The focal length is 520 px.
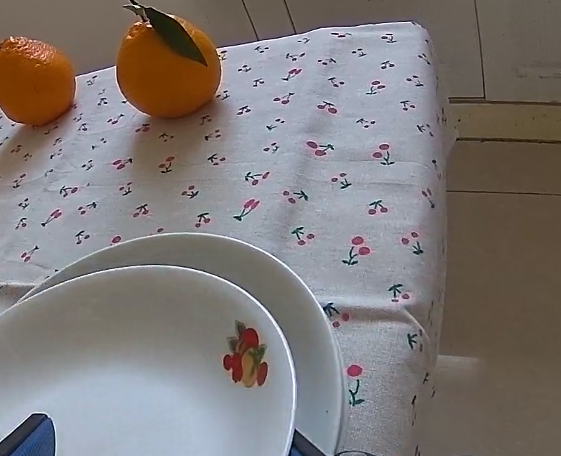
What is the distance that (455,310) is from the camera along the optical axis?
33.26 inches

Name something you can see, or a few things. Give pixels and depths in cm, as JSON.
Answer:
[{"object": "cherry-print bench", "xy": [248, 142], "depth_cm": 35.4}, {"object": "white plate", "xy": [107, 409], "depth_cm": 16.3}]

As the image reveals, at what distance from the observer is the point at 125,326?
0.579ft

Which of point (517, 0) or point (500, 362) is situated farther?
point (517, 0)

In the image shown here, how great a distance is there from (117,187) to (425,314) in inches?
8.95

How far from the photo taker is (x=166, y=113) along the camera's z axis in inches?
15.31

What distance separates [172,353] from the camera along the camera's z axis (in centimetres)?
16.8

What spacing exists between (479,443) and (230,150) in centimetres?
58.3

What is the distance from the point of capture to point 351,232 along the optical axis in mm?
271

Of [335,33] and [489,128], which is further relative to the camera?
[489,128]

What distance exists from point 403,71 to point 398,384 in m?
0.246

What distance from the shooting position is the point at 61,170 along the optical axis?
0.395 meters

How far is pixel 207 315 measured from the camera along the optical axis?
6.53 inches

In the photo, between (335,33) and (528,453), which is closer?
(335,33)

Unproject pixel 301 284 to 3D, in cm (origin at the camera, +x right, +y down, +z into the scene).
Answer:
(0.8, 2.0, 18.5)

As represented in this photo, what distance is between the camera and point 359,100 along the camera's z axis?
14.11 inches

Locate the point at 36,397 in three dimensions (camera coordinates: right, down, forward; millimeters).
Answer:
(-89, 62, 171)

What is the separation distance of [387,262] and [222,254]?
0.086m
